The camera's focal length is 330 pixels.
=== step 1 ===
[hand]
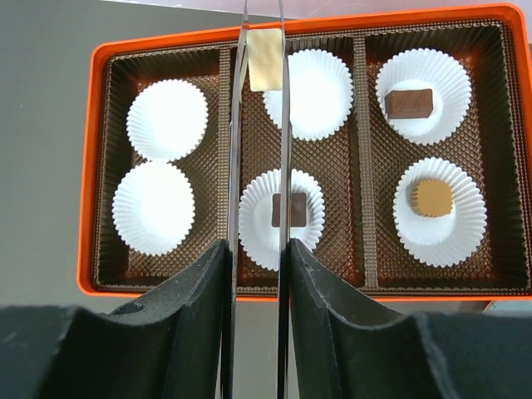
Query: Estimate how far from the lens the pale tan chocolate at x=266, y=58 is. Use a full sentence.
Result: The z-distance from the camera to the pale tan chocolate at x=266, y=58 is 5.8 inches.
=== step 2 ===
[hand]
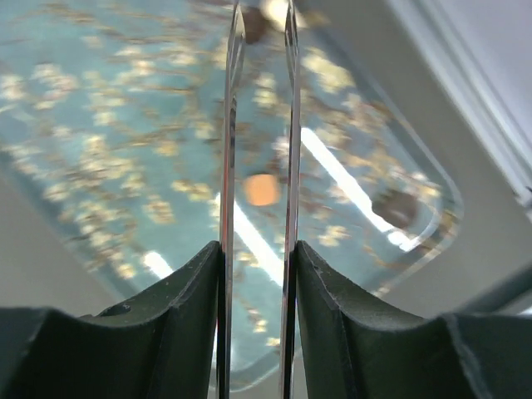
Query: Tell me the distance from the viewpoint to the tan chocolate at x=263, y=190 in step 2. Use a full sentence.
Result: Seen from the camera, the tan chocolate at x=263, y=190 in step 2 lies at a depth of 11.4 inches.
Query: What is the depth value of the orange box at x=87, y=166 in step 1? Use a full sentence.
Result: The scene depth at the orange box at x=87, y=166 in step 1 is 9.8 inches.
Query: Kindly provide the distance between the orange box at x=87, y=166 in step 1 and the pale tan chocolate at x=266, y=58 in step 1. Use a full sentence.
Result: The vector from the orange box at x=87, y=166 in step 1 to the pale tan chocolate at x=266, y=58 in step 1 has a length of 6.9 inches.
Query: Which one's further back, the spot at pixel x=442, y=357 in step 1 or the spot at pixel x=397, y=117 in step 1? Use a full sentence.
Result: Of the spot at pixel x=442, y=357 in step 1 and the spot at pixel x=397, y=117 in step 1, the more distant from the viewpoint is the spot at pixel x=397, y=117 in step 1.
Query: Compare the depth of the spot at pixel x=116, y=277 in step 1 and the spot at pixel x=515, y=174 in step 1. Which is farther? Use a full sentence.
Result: Between the spot at pixel x=116, y=277 in step 1 and the spot at pixel x=515, y=174 in step 1, the more distant from the lens is the spot at pixel x=116, y=277 in step 1.
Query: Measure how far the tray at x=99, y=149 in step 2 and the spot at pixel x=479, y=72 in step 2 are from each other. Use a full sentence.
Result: The segment joining the tray at x=99, y=149 in step 2 and the spot at pixel x=479, y=72 in step 2 has a length of 14.0 inches.
